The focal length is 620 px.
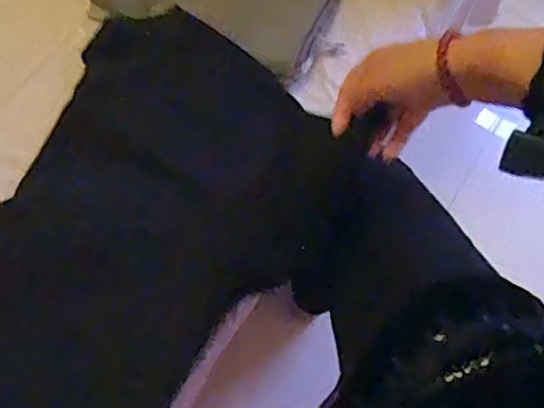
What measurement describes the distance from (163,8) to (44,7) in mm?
153

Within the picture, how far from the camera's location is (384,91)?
0.475 metres

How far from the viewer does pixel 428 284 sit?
20.56 inches

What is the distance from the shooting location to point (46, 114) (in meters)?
0.663

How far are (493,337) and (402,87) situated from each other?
20.0cm

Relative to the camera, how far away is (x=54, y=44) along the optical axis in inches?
26.97

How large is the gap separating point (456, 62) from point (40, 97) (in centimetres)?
45.0

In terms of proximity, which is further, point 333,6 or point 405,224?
point 333,6

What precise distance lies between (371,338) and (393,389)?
50mm

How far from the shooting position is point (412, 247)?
55.4 cm

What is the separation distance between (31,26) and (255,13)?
258mm

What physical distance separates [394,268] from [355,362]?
0.086 metres

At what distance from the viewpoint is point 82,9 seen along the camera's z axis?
696 mm

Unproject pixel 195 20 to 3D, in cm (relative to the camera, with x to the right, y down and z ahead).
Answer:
(-8.2, -19.6, 64.6)

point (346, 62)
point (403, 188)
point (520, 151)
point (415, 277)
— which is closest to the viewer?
point (520, 151)

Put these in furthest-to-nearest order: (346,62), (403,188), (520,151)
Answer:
1. (346,62)
2. (403,188)
3. (520,151)

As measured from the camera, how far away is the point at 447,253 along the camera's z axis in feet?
1.818

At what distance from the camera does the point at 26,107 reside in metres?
0.662

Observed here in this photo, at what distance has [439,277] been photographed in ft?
1.733

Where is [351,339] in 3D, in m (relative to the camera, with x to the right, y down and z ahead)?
(0.069, 0.116, 0.540)

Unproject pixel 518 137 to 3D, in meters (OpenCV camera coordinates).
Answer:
(0.172, -0.046, 0.425)

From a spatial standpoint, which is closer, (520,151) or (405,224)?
(520,151)
